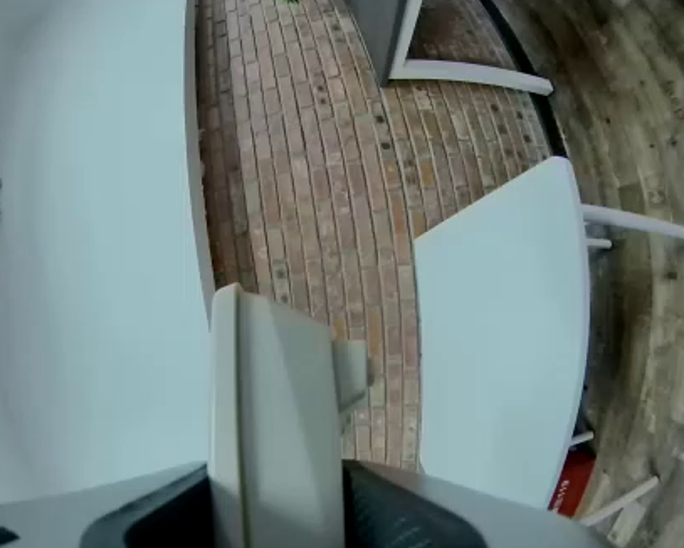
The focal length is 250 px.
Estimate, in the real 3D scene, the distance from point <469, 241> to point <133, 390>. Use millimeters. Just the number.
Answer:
1086
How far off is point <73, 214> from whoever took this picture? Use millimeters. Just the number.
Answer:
656
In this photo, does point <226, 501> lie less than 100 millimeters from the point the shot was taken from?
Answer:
Yes.
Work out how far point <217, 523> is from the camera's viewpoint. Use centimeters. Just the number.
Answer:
4.8
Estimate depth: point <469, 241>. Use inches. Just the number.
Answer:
19.8
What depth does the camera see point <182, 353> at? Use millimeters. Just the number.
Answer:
656
